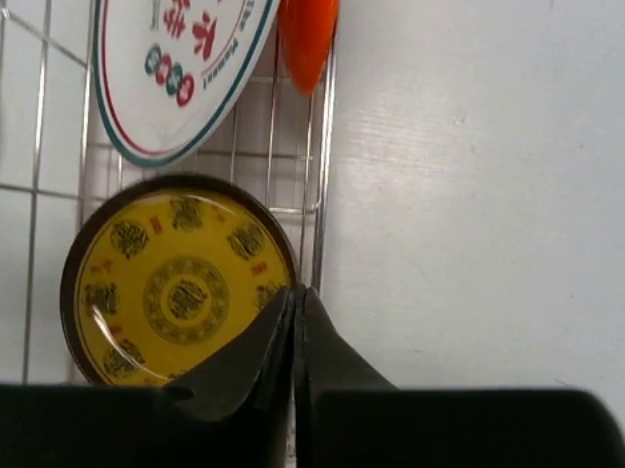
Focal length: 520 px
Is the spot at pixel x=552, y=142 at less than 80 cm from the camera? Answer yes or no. yes
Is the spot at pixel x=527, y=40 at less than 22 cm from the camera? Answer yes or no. no
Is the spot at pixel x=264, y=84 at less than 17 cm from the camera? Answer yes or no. no
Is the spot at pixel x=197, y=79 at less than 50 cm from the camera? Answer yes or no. yes
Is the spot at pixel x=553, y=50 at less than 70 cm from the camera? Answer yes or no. yes
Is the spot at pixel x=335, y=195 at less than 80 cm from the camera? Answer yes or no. yes
